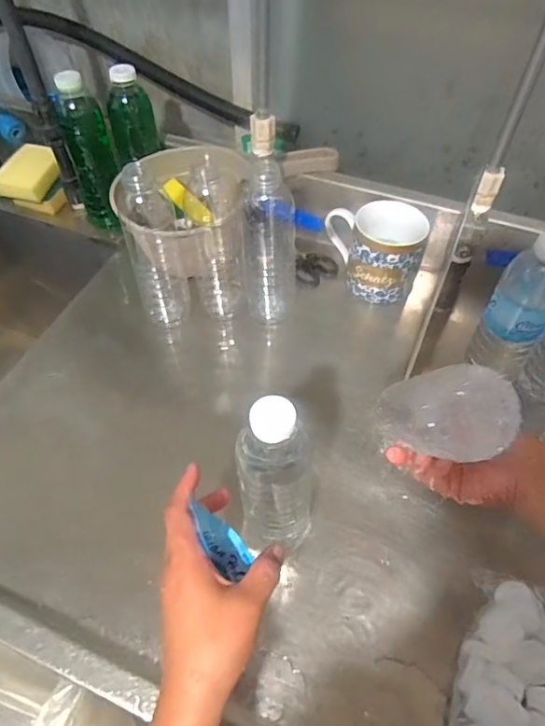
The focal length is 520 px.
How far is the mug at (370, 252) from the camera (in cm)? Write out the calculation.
Edge pixels: (325, 229), (430, 229)
True span ≈ 13.6 cm
Span in pixels = 430 − 325 = 105 px
Distance = focal length × true span / span in pixels = 520 × 13.6 / 105 = 67.4 cm
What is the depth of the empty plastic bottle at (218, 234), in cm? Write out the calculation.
Edge pixels: (213, 158), (217, 318)
True span ≈ 19.2 cm
Span in pixels = √((217 − 213)² + (318 − 158)²) = 160 px
Distance = focal length × true span / span in pixels = 520 × 19.2 / 160 = 62.4 cm
